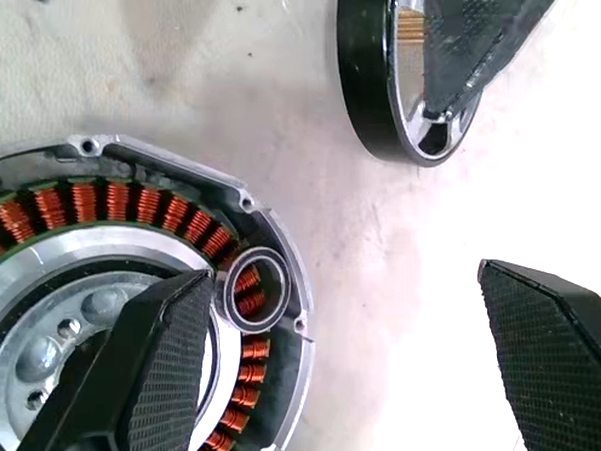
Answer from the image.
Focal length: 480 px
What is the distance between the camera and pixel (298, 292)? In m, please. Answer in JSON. {"answer_m": 0.129}
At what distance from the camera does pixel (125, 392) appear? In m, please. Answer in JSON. {"answer_m": 0.061}
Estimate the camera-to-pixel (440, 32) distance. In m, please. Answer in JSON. {"answer_m": 0.090}
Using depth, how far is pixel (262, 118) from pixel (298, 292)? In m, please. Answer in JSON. {"answer_m": 0.052}
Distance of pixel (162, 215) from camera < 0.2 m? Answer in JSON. {"answer": true}
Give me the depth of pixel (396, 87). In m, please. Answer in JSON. {"answer_m": 0.140}
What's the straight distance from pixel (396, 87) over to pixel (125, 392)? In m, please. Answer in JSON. {"answer_m": 0.113}
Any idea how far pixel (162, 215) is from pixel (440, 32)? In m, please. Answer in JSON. {"answer_m": 0.069}
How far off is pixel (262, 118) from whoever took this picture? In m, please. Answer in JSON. {"answer_m": 0.142}
